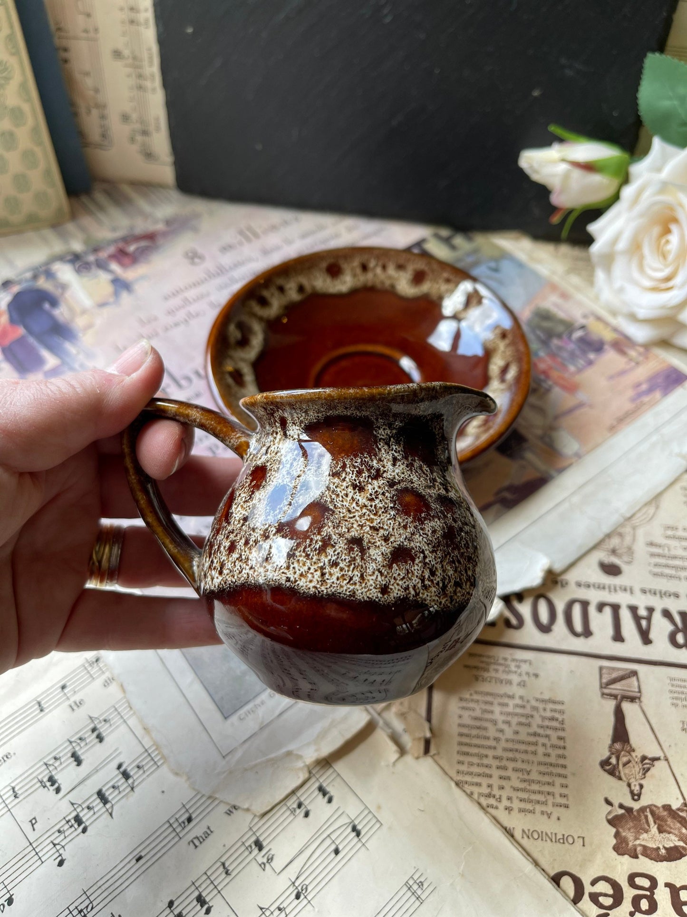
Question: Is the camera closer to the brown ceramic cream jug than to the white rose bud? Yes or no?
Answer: Yes

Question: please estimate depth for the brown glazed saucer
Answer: 45 centimeters

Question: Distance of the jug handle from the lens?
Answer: 32 centimeters

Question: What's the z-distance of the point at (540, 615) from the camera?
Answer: 38 centimeters

